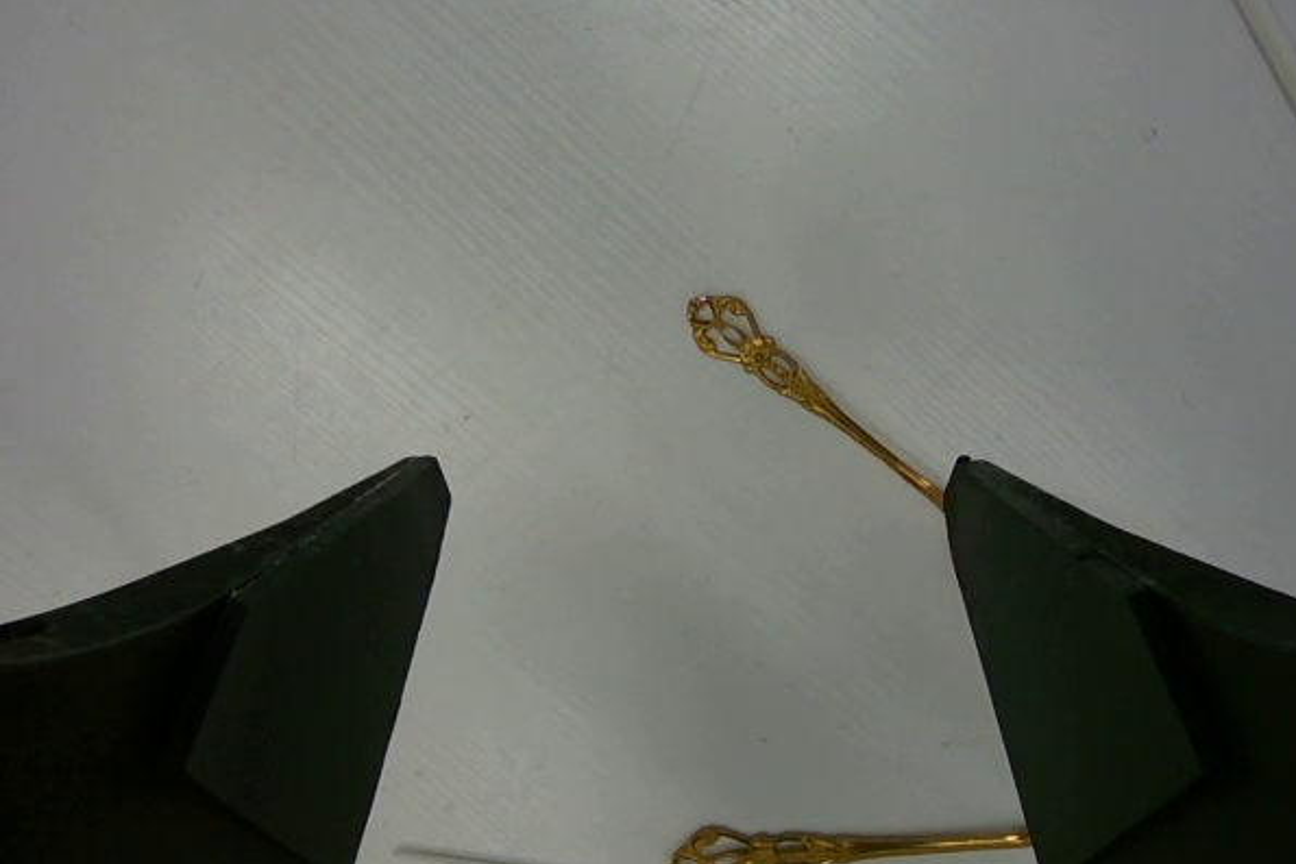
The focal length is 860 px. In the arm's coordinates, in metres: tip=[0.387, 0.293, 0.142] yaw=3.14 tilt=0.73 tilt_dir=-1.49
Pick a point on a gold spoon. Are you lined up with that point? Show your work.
Gold spoon: pixel (713, 841)
Spot straight below the gripper: (727, 367)
Offset right in the picture ≈ -0.007 m
Offset up in the picture ≈ -0.175 m
Picture right, in the arm's axes = (cos(yaw), sin(yaw)) = (cos(3.14), sin(3.14)) = (-1.000, 0.002)
Picture up, in the arm's axes = (-sin(yaw), cos(yaw)) = (-0.002, -1.000)
Move = offset right × picture right + offset up × picture up = -0.007 × (-1.000, 0.002) + (-0.175) × (-0.002, -1.000) = (0.007, 0.175) m
Goal = tip + move = (0.387, 0.293) + (0.007, 0.175) = (0.394, 0.468) m
Length of the move = √(0.007² + 0.175²) = 0.175 m
Lined up (within 0.02 m)? 0.175 ≥ 0.02, so no
